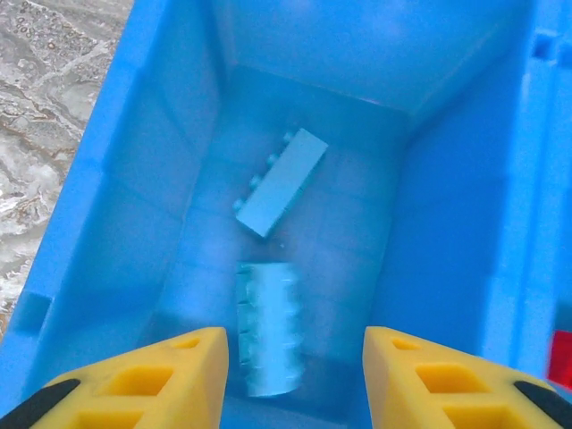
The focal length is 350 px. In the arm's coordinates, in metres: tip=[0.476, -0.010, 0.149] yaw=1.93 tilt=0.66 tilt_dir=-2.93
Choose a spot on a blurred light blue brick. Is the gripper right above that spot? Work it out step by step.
Blurred light blue brick: at (269, 326)
Spot straight below the gripper: (276, 318)
Gap right in the image ≈ -0.004 m
Gap up in the image ≈ -0.004 m
Image right, in the arm's axes = (cos(yaw), sin(yaw)) = (cos(1.93), sin(1.93)) = (-0.352, 0.936)
Image up, in the arm's axes = (-sin(yaw), cos(yaw)) = (-0.936, -0.352)
Move = gap right · image right + gap up · image up = -0.004 · (-0.352, 0.936) + (-0.004) · (-0.936, -0.352) = (0.005, -0.002) m
New position = tip + move = (0.476, -0.010) + (0.005, -0.002) = (0.481, -0.012) m
Distance to move = √(0.005² + (-0.002)²) = 0.005 m
Lined up (within 0.02 m)? 0.005 < 0.02, so yes
